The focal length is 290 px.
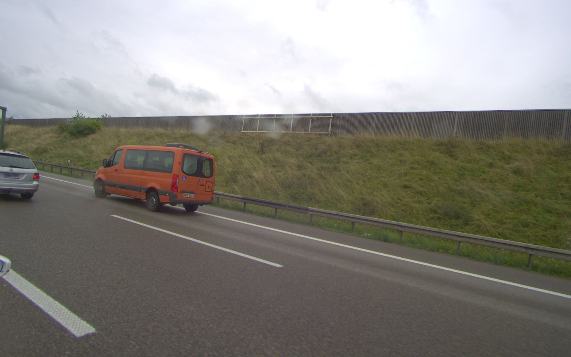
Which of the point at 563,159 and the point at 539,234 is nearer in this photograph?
the point at 539,234

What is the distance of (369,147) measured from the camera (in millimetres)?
22335

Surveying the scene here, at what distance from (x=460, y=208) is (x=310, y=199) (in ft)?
26.5

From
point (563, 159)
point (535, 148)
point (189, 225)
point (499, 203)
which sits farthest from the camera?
point (535, 148)

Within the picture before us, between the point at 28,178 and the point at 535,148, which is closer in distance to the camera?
the point at 28,178

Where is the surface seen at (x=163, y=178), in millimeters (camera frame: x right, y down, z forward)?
(-4368, -271, 10416)

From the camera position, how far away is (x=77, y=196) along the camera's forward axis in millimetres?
12133

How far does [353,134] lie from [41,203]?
21814 millimetres

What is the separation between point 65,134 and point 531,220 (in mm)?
60403

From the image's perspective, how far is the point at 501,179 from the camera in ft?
52.7

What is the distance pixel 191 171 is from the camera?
9.75 metres

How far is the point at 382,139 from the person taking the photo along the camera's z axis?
22.5 m

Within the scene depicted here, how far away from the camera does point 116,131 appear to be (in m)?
42.6

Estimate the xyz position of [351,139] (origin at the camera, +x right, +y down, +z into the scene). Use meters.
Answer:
(5.33, -3.74, 24.22)

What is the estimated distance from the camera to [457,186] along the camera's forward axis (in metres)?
16.4

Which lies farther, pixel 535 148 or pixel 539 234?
pixel 535 148

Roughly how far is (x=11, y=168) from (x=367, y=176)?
1699cm

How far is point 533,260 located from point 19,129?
84315 millimetres

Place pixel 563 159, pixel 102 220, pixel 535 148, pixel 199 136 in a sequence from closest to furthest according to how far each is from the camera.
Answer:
pixel 102 220, pixel 563 159, pixel 535 148, pixel 199 136

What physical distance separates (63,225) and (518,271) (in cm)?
1207

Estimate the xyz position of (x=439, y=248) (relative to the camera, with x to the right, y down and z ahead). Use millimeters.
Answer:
(5777, 2271, 11141)

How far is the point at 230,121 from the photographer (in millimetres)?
33280

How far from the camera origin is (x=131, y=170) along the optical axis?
450 inches
